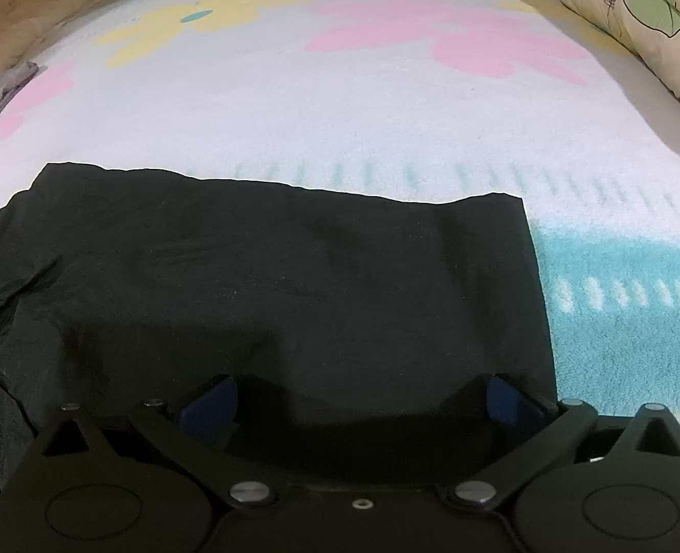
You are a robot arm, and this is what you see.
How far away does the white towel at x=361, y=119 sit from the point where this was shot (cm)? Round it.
approximately 24 cm
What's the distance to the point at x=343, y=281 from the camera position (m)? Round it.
approximately 0.15 m
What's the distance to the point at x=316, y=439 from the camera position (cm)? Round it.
approximately 12 cm
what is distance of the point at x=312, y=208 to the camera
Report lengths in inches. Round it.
approximately 7 in
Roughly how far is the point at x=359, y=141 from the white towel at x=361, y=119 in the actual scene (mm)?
approximately 25 mm
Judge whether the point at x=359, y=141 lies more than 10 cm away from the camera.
yes
